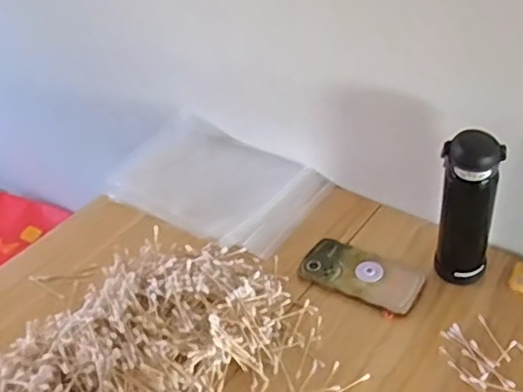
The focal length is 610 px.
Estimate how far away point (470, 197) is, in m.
0.730
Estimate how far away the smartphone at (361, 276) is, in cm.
81.0
